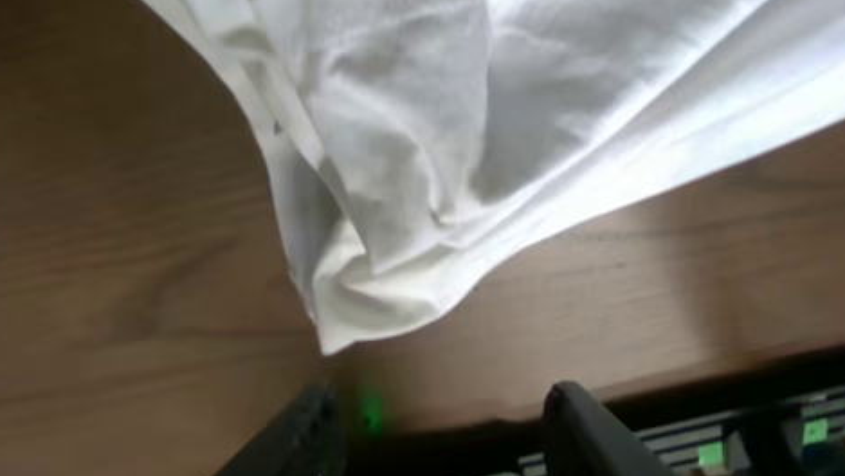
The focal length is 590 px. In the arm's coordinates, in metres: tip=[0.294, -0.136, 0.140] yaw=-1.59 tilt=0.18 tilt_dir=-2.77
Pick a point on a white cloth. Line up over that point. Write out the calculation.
White cloth: pixel (505, 49)
Going straight down, the gripper lands at: (419, 124)
Offset right in the picture ≈ 0.029 m
Offset up in the picture ≈ 0.012 m
Picture right, in the arm's axes = (cos(yaw), sin(yaw)) = (cos(-1.59), sin(-1.59)) = (-0.019, -1.000)
Picture up, in the arm's axes = (-sin(yaw), cos(yaw)) = (1.000, -0.019)
Move = offset right × picture right + offset up × picture up = 0.029 × (-0.019, -1.000) + 0.012 × (1.000, -0.019) = (0.011, -0.029) m
Target = tip + move = (0.294, -0.136) + (0.011, -0.029) = (0.305, -0.165) m
Length of the move = √(0.011² + (-0.029)²) = 0.031 m
Lined up before moving (within 0.02 m)? 0.031 ≥ 0.02, so no
